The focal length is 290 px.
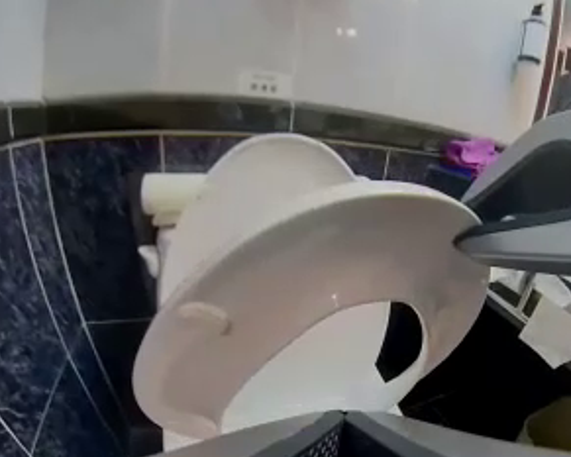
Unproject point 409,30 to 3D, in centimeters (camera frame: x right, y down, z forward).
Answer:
(24.1, -42.6, 53.7)

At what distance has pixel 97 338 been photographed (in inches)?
25.70

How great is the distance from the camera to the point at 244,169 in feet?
1.306

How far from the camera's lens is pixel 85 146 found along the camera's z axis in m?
0.511

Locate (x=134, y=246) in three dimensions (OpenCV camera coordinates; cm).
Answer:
(-31.2, 3.2, 59.7)

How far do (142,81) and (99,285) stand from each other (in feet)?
1.382

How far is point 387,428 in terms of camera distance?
0.265 ft

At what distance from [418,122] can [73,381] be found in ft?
3.058

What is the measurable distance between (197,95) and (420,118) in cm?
46.9

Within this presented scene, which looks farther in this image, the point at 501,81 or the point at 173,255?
the point at 501,81

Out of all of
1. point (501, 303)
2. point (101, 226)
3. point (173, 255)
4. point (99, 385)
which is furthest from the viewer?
point (99, 385)

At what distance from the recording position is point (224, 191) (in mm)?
395

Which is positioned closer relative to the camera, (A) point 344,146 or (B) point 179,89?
(B) point 179,89

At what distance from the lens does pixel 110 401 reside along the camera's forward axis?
686mm

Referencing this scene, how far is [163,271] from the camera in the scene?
38.3 cm

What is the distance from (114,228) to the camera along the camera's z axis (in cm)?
57.6

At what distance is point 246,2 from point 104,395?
928 millimetres

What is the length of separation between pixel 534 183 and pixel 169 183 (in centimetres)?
50.3

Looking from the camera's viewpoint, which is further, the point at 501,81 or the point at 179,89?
the point at 501,81

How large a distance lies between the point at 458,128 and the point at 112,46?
742 millimetres

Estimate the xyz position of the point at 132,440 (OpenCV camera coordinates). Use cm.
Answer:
(-49.9, 63.0, 75.4)

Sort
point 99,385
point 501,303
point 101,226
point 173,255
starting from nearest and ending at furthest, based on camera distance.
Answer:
point 173,255 → point 501,303 → point 101,226 → point 99,385

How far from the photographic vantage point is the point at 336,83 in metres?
0.558
